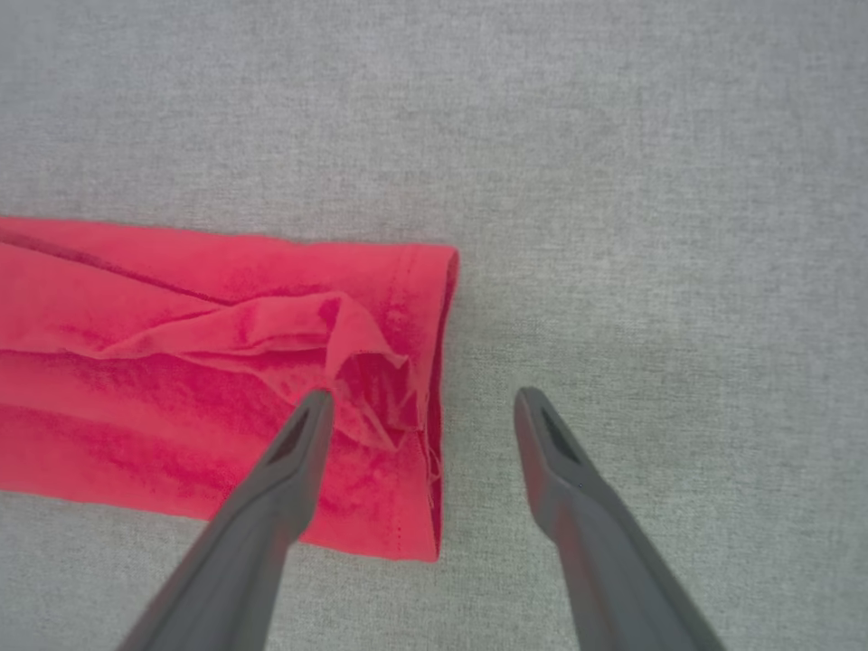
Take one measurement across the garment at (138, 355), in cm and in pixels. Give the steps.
True span ≈ 11.0 cm
Opposite edges: (127, 507), (148, 228)
Span in pixels = √((148 - 127)² + (507 - 228)²) = 280 px
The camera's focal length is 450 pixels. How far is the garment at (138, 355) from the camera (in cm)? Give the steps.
Depth = focal length · true span / span in pixels = 450 · 11.0 / 280 = 17.7 cm
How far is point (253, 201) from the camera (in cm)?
17.6
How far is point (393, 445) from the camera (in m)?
0.148
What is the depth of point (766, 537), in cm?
14.8
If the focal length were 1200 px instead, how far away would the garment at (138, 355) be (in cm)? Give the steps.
Depth = focal length · true span / span in pixels = 1200 · 11.0 / 280 = 47.1 cm
